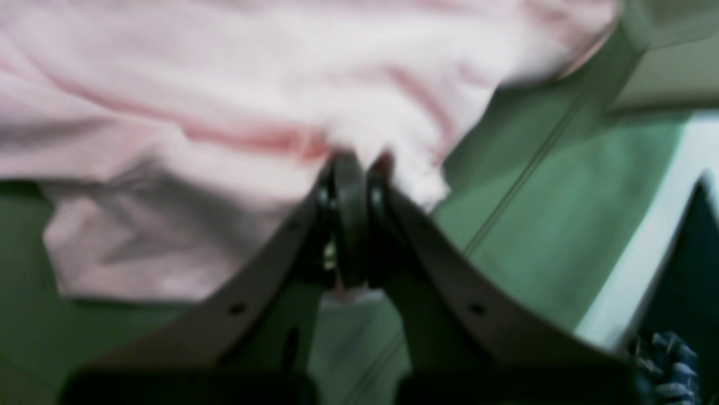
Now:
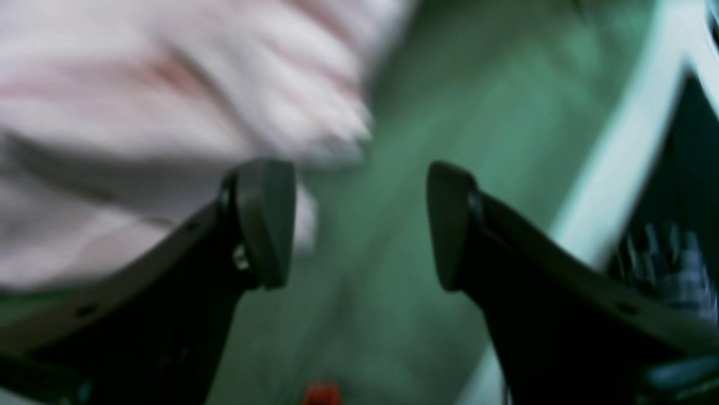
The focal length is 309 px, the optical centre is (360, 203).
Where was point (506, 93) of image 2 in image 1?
[558, 192]
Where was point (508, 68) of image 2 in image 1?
[563, 172]
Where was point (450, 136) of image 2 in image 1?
[508, 220]
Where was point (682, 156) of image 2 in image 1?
[693, 273]
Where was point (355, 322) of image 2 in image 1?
[394, 373]
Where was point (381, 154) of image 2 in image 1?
[450, 224]
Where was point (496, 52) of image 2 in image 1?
[555, 157]
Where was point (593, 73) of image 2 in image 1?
[629, 188]
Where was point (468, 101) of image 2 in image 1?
[527, 193]
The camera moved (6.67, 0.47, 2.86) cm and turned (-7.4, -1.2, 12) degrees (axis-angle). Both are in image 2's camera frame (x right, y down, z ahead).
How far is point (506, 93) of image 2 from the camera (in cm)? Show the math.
Match in image 1: (558, 192)
Lens distortion: small
Corrected for the turn = (558, 192) rotated by (7.4, 1.2, -12) degrees = (561, 108)
Shift in x = 561 − 506 = 55 px
Pixels from centre = 561 − 360 = 201 px
Depth = (focal length × move right − pixels from centre × move ahead) / shift = (309 × 6.67 − 201 × 2.86) / 55 = (2061.03 − 574.86) / 55 = 1486.17 / 55 = 27.0 cm
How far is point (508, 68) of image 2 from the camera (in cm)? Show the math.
Match in image 1: (563, 172)
Lens distortion: small
Corrected for the turn = (563, 172) rotated by (7.4, 1.2, -12) degrees = (563, 86)
Shift in x = 563 − 508 = 55 px
Pixels from centre = 563 − 360 = 203 px
Depth = (focal length × move right − pixels from centre × move ahead) / shift = (309 × 6.67 − 203 × 2.86) / 55 = (2061.03 − 580.58) / 55 = 1480.45 / 55 = 26.9 cm
